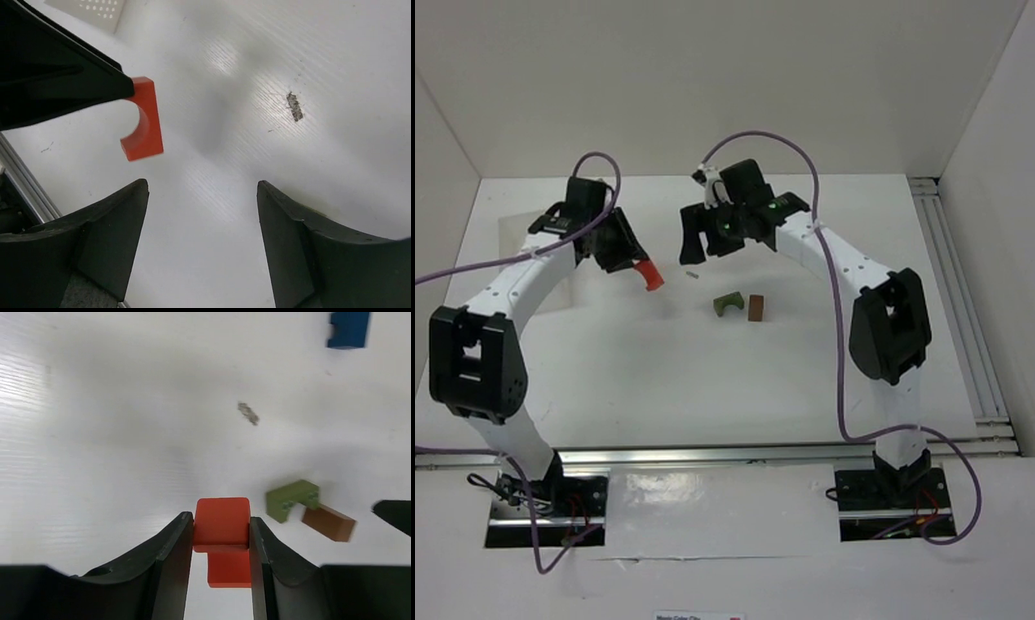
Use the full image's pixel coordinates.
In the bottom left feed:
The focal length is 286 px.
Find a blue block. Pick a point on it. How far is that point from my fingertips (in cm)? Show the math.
Where the fingertips would meet: pixel (220, 520), depth ≈ 14.9 cm
Blue block: pixel (348, 328), depth ≈ 29.1 cm
Forward = object depth - fingertip depth = 29.1 - 14.9 = 14.2 cm
Right of the fingertips ≈ 12.6 cm
Down from the fingertips ≈ -18.2 cm
Distance = √(forward² + right² + down²) = √(14.2² + 12.6² + (-18.2)²) = 26.3 cm
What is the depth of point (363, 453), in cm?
40.5
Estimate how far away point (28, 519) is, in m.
0.23
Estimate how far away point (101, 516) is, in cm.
25.4
